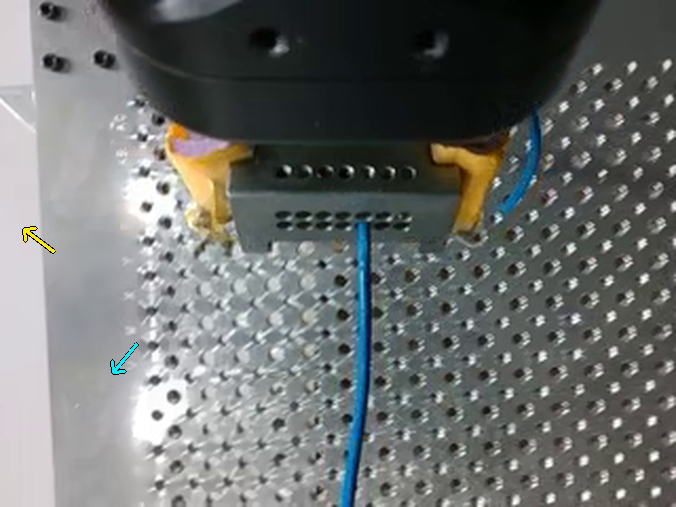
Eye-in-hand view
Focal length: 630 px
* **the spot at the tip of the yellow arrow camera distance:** 0.376 m.
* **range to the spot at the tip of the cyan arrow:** 0.372 m.
